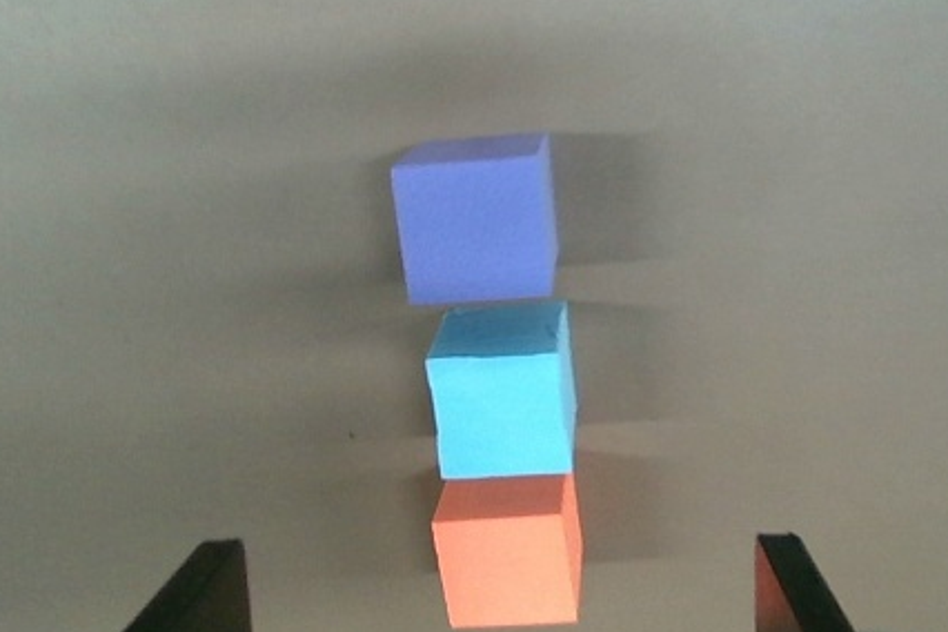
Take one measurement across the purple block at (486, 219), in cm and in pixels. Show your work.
True span ≈ 6.5 cm
Opposite edges: (396, 227), (554, 214)
Span in pixels = √((554 − 396)² + (227 − 214)²) = 159 px
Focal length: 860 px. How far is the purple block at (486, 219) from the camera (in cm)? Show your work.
Depth = focal length × true span ÷ span in pixels = 860 × 6.5 ÷ 159 = 35.2 cm
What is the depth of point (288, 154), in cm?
41.0
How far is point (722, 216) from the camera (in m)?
0.405
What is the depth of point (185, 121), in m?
0.407
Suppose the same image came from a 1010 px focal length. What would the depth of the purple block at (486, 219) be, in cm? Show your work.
Depth = focal length × true span ÷ span in pixels = 1010 × 6.5 ÷ 159 = 41.3 cm
